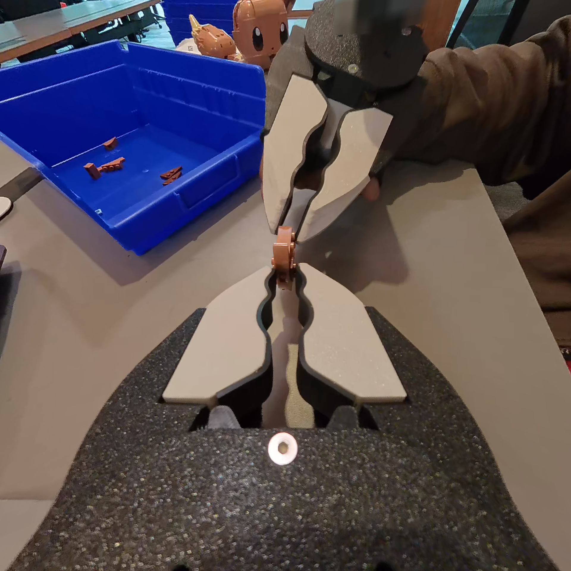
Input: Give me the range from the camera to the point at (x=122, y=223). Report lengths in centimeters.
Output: 19 centimeters
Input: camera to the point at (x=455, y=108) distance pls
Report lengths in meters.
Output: 0.25 meters
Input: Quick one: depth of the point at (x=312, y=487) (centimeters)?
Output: 4 centimeters
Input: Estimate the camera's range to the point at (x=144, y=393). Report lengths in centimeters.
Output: 6 centimeters
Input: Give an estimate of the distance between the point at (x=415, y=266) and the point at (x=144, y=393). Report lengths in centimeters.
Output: 22 centimeters
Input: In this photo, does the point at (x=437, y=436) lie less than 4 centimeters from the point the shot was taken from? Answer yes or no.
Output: No
